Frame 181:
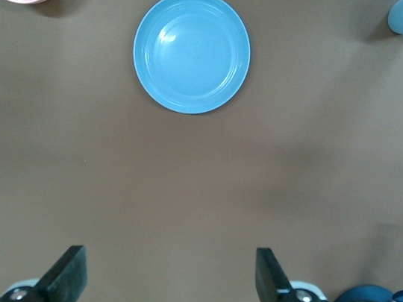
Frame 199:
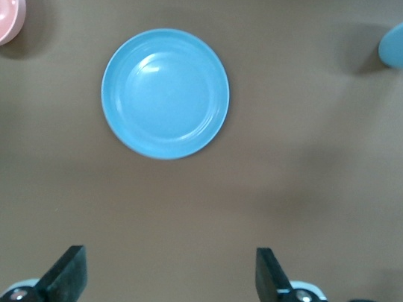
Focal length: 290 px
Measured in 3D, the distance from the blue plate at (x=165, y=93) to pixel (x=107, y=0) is 0.168 m.
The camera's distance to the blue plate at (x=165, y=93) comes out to 0.466 m.
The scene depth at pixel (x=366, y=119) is 0.482 m.
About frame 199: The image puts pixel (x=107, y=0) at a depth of 0.440 m.
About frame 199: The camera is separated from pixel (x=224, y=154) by 0.493 m.
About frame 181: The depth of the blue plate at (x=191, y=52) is 0.508 m.
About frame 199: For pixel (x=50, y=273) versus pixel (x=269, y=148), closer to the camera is pixel (x=50, y=273).
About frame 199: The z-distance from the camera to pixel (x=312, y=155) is 0.495 m.
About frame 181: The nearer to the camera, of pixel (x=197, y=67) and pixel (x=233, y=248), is pixel (x=197, y=67).
